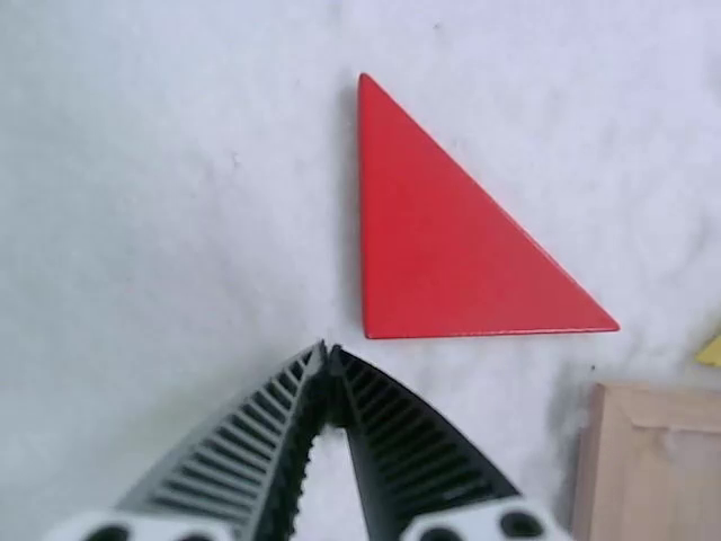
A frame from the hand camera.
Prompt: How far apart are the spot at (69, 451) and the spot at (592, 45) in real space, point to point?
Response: approximately 17.3 cm

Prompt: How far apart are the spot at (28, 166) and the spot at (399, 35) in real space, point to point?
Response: approximately 10.0 cm

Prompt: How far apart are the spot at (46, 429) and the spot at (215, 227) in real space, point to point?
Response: approximately 6.4 cm

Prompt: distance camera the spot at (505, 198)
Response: approximately 13.7 cm

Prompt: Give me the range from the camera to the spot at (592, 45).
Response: approximately 14.1 cm

